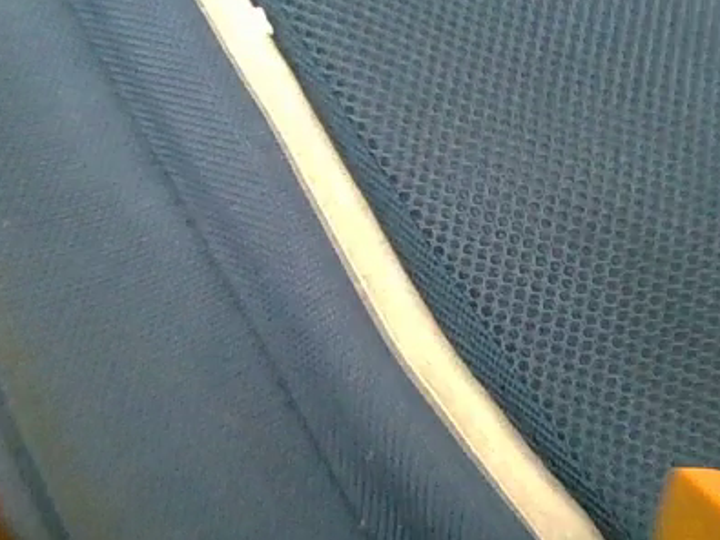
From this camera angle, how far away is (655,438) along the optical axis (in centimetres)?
10.5

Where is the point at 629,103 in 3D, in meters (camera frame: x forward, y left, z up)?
(0.116, -0.044, 0.027)

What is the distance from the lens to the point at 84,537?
8.9 centimetres

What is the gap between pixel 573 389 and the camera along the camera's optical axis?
0.340 ft

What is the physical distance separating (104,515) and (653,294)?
8.3 cm

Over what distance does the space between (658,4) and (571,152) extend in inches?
1.30

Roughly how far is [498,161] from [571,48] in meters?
0.025

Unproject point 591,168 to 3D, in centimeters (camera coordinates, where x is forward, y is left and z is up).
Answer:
(11.2, -3.6, 1.6)

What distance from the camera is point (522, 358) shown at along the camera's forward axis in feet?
0.338

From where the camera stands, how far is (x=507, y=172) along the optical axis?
0.359 ft

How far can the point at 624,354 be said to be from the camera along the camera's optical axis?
10.7cm

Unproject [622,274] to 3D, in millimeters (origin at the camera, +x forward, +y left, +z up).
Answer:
(110, -40, -1)

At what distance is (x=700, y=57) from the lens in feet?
0.393

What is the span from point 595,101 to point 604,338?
3.8 cm

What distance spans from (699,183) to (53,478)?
0.104m

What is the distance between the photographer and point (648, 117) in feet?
0.380

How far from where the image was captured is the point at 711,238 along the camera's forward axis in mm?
113
